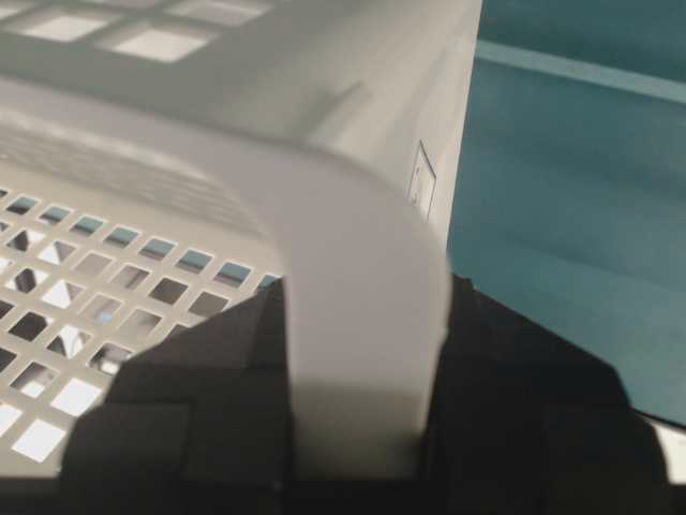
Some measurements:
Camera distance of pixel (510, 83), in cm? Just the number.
49.7

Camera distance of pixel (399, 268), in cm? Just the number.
8.3

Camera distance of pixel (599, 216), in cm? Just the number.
52.3

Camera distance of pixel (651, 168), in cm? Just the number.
48.9

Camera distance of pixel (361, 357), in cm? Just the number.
8.8

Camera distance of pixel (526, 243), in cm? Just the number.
56.0

